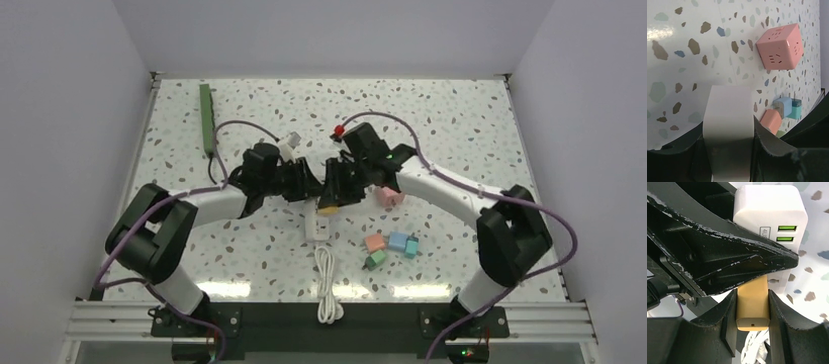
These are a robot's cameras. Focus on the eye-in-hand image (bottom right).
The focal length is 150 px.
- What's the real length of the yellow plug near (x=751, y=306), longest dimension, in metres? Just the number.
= 0.043
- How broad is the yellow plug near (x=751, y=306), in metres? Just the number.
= 0.025
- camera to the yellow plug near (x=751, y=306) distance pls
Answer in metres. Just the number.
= 0.117
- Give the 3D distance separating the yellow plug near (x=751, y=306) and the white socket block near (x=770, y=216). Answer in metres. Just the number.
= 0.067
